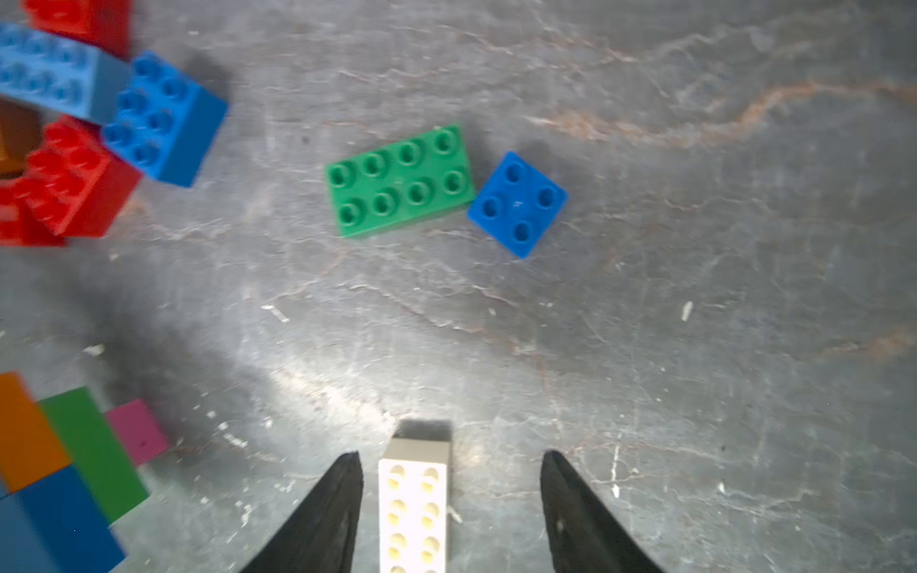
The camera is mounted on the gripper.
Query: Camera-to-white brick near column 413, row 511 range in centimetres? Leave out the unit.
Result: 15
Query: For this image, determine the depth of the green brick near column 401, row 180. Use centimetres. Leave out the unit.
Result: 14
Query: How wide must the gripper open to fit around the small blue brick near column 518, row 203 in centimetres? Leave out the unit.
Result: 3
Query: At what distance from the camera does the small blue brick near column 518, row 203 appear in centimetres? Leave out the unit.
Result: 14
